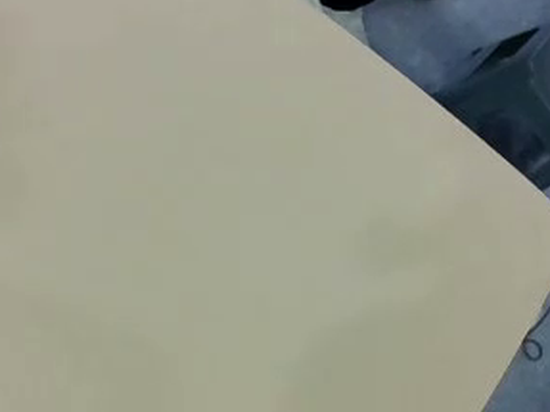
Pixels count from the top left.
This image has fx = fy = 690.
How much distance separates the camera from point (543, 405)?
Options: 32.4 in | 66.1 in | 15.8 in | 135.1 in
66.1 in
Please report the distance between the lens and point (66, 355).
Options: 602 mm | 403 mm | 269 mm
602 mm
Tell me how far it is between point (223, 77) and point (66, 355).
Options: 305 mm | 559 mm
305 mm
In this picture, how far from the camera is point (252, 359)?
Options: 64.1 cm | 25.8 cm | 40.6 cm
64.1 cm
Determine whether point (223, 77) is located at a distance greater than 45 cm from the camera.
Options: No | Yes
Yes
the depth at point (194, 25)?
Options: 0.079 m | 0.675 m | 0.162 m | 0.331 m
0.675 m
